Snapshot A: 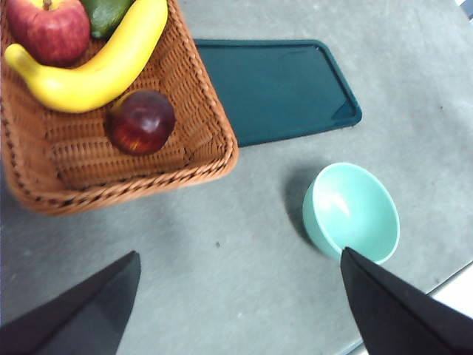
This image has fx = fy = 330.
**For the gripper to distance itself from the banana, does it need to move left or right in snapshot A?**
Right

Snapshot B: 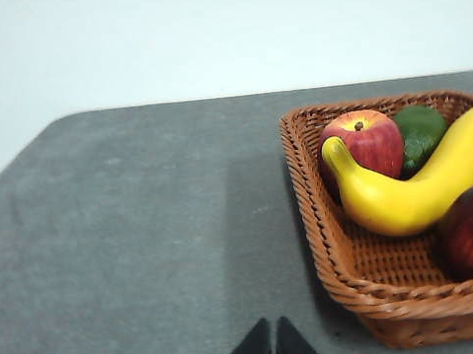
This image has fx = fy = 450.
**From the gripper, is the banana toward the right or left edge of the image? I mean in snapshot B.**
Right

